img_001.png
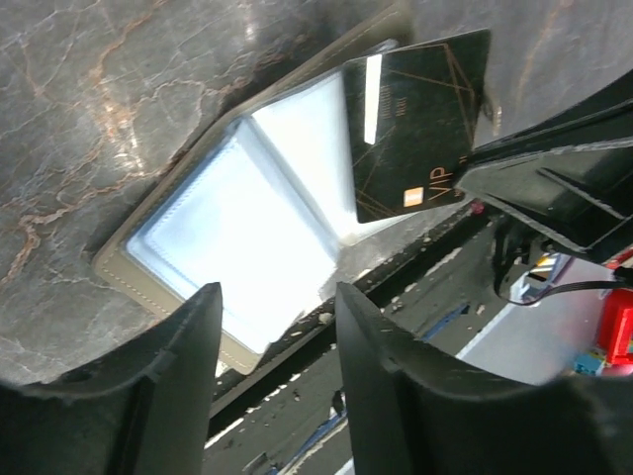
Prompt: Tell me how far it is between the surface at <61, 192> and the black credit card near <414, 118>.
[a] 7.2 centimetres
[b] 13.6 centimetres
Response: b

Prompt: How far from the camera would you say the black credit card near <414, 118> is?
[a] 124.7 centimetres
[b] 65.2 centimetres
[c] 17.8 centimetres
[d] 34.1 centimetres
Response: c

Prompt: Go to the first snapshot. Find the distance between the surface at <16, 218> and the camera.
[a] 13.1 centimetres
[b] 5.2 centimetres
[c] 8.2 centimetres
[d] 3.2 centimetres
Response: a

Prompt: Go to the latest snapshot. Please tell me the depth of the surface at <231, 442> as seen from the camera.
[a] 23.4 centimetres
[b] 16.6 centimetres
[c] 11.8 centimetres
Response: a

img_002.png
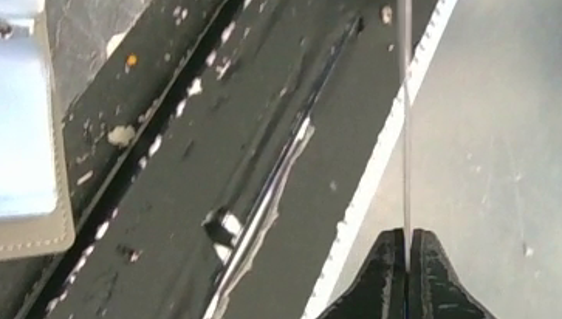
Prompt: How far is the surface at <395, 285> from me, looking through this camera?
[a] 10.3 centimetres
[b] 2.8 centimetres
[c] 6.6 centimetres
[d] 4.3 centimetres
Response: a

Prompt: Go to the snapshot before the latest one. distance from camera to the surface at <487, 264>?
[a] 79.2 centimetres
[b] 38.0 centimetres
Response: b

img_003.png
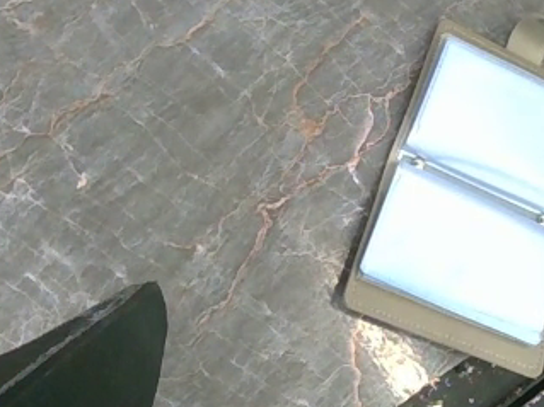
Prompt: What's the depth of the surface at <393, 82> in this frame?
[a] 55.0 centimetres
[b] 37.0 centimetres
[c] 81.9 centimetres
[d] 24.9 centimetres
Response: b

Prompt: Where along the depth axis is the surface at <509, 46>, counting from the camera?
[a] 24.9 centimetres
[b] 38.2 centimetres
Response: b

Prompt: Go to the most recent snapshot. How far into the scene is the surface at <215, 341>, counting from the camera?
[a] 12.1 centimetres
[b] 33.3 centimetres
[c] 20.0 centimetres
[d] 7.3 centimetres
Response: b

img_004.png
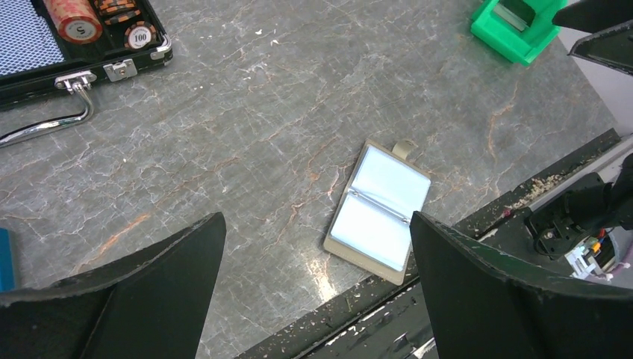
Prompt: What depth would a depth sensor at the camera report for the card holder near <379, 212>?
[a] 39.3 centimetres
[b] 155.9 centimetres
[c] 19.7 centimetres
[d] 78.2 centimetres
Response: a

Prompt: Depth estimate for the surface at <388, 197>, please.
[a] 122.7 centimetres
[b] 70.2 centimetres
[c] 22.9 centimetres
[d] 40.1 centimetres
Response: d

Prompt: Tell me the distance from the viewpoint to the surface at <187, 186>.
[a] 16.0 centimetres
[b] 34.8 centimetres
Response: b

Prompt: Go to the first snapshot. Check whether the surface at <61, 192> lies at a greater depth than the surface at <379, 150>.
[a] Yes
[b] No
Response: b

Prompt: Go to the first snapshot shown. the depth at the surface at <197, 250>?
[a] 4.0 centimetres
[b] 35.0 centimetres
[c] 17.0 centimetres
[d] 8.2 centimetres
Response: c

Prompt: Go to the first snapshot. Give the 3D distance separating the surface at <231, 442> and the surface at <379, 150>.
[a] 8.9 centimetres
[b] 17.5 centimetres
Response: b

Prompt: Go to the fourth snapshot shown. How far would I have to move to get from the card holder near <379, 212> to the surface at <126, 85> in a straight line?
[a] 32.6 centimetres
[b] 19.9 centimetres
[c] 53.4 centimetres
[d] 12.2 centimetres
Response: a

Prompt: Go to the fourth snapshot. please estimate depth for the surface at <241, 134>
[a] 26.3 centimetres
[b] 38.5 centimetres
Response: b

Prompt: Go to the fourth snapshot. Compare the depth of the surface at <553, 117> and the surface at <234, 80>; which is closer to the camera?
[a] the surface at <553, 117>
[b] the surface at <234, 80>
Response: b

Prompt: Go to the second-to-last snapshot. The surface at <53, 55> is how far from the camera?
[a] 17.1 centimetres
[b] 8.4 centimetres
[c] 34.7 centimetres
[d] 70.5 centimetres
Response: c

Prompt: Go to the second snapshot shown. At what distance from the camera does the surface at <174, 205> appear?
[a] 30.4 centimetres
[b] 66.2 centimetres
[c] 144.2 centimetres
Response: a

